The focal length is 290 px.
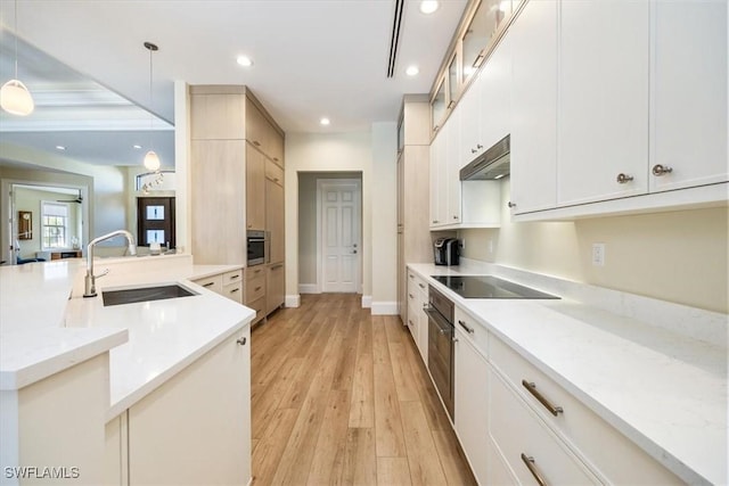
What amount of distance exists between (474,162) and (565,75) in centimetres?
96

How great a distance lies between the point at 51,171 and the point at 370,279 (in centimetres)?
585

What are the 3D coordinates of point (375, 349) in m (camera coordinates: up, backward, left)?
(-1.15, -3.08, -0.12)

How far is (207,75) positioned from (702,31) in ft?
12.5

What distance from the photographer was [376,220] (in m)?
4.33

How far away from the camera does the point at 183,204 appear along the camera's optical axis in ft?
11.0

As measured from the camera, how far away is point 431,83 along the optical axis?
3350mm

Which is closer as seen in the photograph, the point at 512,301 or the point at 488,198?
the point at 512,301

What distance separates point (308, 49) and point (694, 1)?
9.01 feet

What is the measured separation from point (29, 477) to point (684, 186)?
1363 millimetres

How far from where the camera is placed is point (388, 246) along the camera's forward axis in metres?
4.34

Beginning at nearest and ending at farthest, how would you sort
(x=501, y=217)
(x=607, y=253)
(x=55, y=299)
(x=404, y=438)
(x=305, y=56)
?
(x=55, y=299) < (x=607, y=253) < (x=404, y=438) < (x=501, y=217) < (x=305, y=56)

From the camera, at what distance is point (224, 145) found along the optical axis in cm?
341

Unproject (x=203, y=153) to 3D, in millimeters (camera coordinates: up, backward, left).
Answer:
(1076, -3430, 1927)

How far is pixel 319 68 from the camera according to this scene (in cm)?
307

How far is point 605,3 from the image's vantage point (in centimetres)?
95

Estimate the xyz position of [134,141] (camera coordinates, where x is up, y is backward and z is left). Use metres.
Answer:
(1.65, -4.67, 3.74)

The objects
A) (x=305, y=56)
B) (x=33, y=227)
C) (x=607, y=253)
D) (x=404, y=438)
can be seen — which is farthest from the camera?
(x=33, y=227)

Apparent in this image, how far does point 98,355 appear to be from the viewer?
1.60 ft

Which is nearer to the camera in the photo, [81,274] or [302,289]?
[81,274]

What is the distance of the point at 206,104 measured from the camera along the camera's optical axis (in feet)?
11.2

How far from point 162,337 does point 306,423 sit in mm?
1276

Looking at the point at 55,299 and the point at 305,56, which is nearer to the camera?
the point at 55,299
